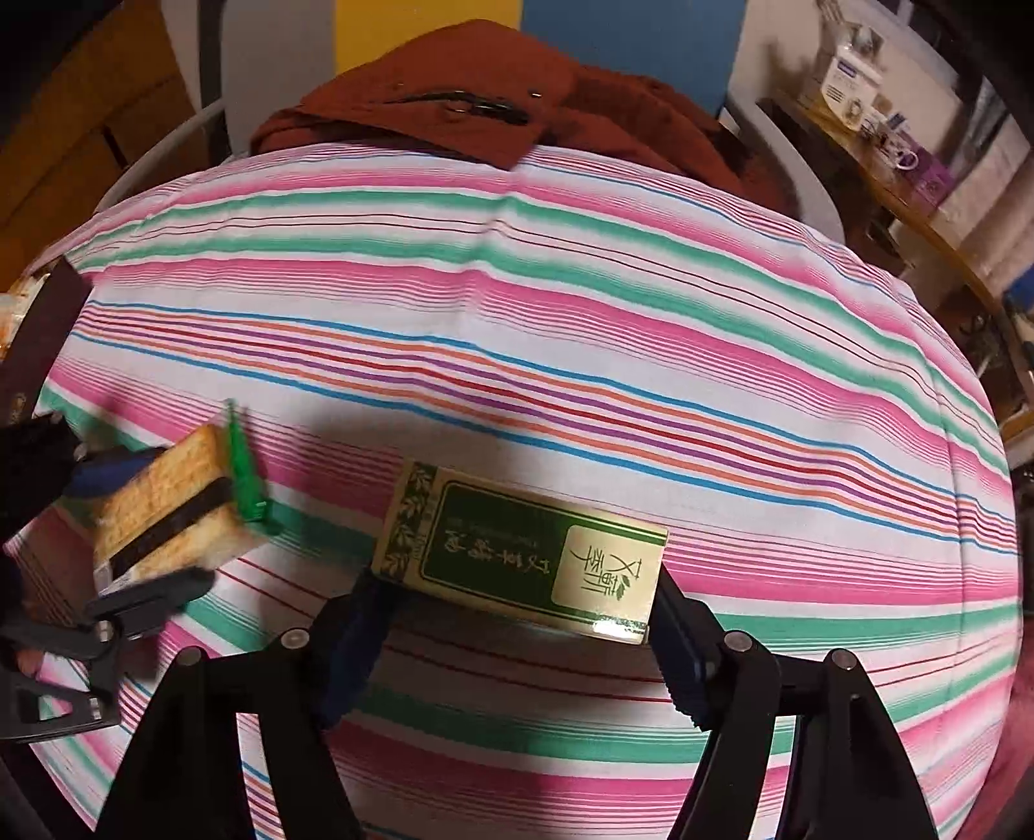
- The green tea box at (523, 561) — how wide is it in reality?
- ~3 centimeters
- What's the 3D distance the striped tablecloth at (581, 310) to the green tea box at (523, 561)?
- ~12 centimeters
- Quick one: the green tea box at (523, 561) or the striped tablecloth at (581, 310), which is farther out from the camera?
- the striped tablecloth
